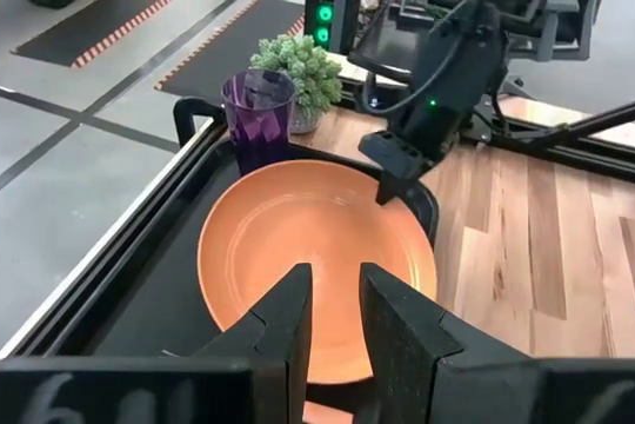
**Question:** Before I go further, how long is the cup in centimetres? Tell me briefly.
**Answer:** 12.0cm or so.

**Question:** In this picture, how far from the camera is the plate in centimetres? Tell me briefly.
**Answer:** Approximately 50.5cm.

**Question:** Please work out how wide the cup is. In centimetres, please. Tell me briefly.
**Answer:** Just about 7.7cm.

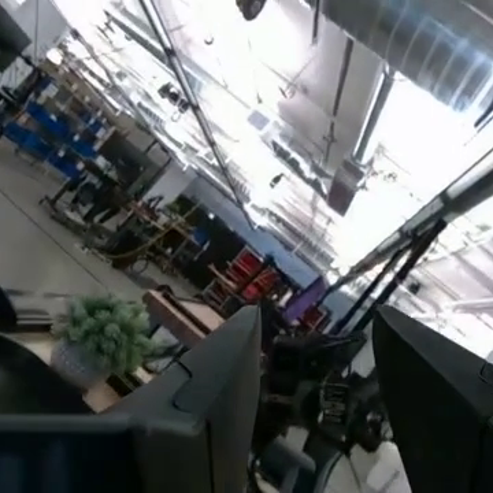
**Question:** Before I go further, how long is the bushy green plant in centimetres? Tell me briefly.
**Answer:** 13.9cm or so.

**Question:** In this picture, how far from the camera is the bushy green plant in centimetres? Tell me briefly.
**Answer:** Approximately 64.5cm.

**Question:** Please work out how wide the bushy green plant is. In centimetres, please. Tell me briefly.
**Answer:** Just about 9.4cm.

